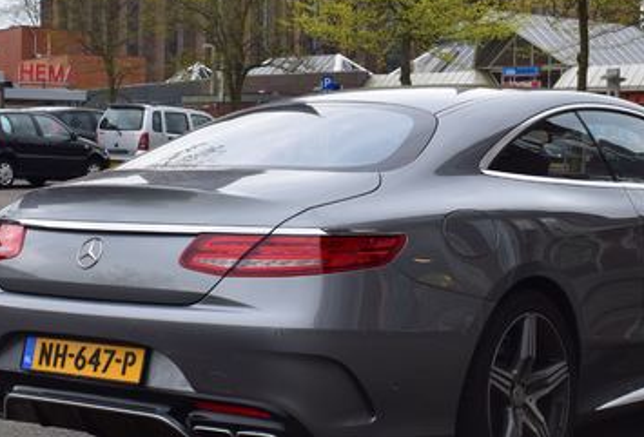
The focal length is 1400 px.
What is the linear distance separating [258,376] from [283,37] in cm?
5707

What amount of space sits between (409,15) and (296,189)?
3153 cm

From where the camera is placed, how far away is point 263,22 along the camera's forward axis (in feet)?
199

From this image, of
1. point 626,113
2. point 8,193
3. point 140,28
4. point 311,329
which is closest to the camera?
point 311,329

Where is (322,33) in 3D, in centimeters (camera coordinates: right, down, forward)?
(0, -503, 3810)

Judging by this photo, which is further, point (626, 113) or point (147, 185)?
point (626, 113)

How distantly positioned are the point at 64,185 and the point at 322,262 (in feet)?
3.81

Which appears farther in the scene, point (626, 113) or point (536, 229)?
point (626, 113)

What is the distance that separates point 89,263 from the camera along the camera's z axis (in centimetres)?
463

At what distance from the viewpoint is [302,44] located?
235ft

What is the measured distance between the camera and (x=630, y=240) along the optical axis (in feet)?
17.9

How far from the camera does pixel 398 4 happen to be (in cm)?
3573

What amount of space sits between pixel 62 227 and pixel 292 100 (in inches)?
56.1

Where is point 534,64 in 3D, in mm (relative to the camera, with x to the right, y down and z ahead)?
(8040, -5845, 52830)

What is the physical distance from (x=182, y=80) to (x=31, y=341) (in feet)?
235

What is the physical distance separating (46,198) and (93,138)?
97.3 feet

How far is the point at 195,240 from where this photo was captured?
4443mm

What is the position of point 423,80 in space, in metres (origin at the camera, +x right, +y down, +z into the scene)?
(3.74, -5.08, 51.48)

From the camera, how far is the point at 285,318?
4.24 metres

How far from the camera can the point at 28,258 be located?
482cm

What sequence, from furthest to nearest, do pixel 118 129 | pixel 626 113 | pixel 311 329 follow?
1. pixel 118 129
2. pixel 626 113
3. pixel 311 329

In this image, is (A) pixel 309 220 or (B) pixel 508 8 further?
(B) pixel 508 8

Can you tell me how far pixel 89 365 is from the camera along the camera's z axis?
4.56 metres
